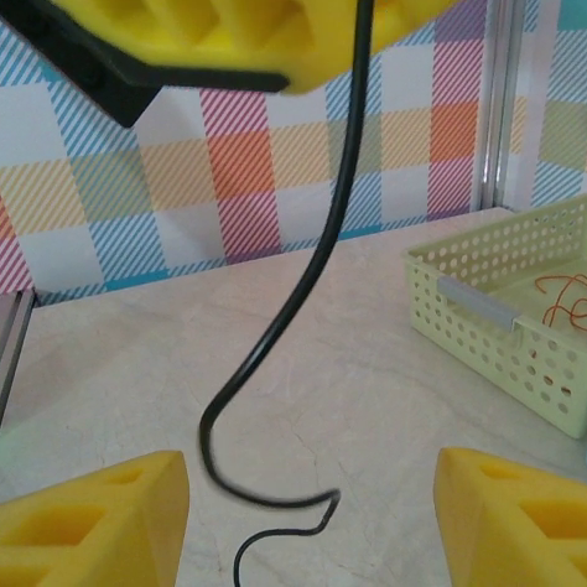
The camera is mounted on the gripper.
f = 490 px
- Is it true that the part of the yellow basket located at column 477, row 302 is anywhere but the left half of the image?
= yes
- If a curtain were drawn across the photo starting from the right edge, would the yellow basket located at column 477, row 302 be hidden before the centre is?
= yes
